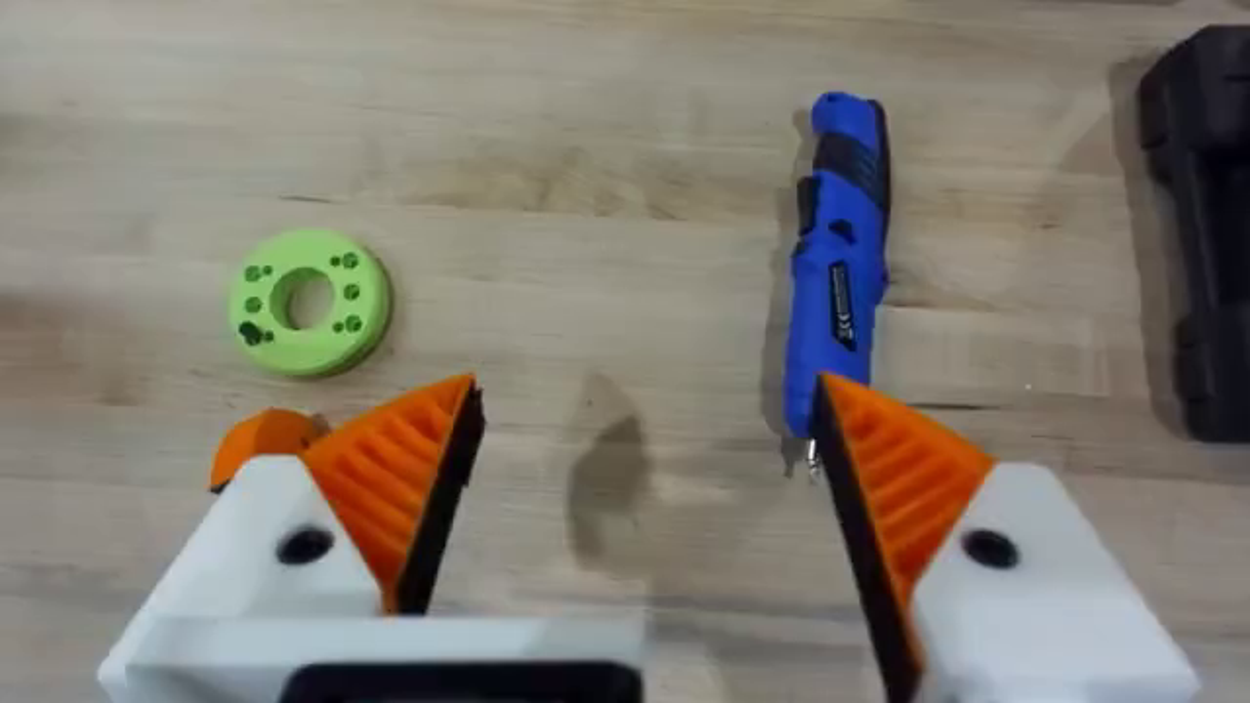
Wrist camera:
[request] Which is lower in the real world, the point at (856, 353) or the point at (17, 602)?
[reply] The point at (17, 602) is lower.
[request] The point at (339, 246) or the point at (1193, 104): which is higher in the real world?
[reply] It's the point at (1193, 104).
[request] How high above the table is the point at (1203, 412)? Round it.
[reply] It's 2 centimeters up.
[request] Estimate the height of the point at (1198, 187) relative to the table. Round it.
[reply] Its height is 4 centimeters.
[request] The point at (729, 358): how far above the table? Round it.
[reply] It's 0 centimeters up.
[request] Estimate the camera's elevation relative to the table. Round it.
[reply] The camera is at 42 centimeters.
